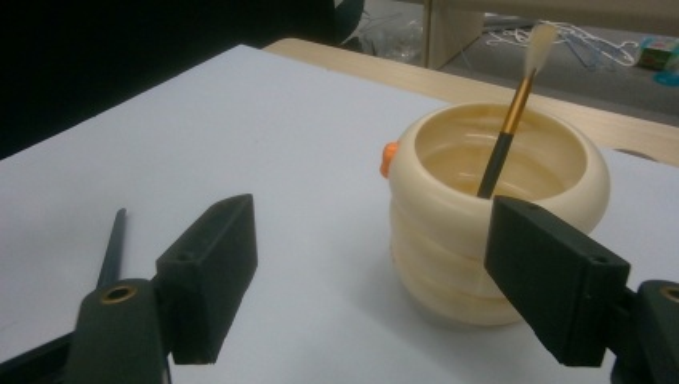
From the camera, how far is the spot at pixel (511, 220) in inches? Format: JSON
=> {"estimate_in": 3}
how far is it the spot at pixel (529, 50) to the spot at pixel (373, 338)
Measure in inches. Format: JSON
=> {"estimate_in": 7}
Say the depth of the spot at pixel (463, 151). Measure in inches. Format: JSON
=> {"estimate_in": 9}
